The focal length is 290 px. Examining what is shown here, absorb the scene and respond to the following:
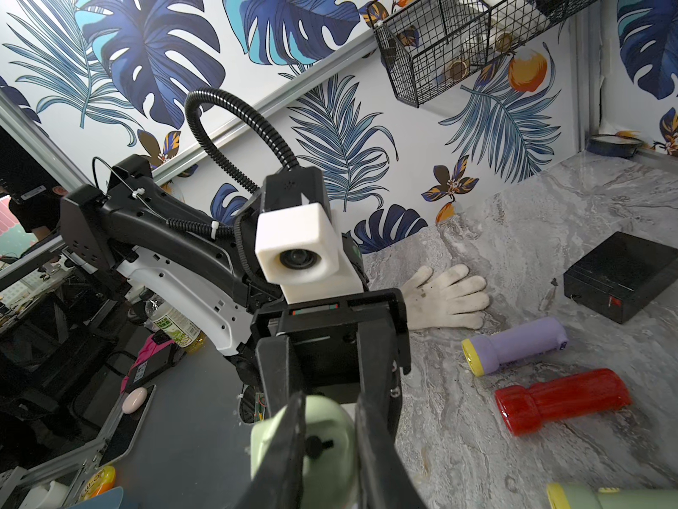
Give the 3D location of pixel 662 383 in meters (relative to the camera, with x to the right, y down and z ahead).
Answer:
(0.338, 0.126, 0.307)

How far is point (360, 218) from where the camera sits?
741 millimetres

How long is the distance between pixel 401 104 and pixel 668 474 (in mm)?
618

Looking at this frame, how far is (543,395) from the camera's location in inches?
12.56

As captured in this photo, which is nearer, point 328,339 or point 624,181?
point 328,339

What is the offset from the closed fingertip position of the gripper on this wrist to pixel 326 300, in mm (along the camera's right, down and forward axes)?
(-7, -22, 85)

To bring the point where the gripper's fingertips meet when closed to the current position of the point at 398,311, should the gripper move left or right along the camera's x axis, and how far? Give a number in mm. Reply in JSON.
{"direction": "right", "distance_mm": 37}

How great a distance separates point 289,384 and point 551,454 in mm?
326

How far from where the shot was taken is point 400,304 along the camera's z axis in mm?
174

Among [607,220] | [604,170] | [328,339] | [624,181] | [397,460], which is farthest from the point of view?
[604,170]

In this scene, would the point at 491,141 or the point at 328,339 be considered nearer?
the point at 328,339

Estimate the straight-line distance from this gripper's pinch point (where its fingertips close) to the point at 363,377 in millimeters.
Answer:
49

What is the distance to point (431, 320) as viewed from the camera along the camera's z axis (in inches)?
19.06

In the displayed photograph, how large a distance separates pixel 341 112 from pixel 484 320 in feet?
1.530

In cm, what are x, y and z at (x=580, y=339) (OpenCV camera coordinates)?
(30.7, 10.1, 36.9)

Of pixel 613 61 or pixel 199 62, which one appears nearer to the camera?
pixel 199 62

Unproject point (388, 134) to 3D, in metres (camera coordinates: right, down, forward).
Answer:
(0.111, -0.253, 0.641)

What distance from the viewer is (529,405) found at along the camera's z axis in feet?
1.039

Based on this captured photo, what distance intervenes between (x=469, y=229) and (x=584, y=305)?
0.798 ft

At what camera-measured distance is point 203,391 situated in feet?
2.012

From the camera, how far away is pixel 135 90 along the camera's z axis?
0.544 metres

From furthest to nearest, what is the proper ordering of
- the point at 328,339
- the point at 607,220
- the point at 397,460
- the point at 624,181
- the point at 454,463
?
the point at 624,181 > the point at 607,220 > the point at 454,463 > the point at 328,339 > the point at 397,460

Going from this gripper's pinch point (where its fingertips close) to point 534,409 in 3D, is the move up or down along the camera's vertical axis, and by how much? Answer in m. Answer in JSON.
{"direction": "down", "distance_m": 0.107}

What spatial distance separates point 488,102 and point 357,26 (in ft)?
1.056

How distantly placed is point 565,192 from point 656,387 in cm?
35.7

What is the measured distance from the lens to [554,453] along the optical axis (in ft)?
1.009

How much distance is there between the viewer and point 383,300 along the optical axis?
0.179m
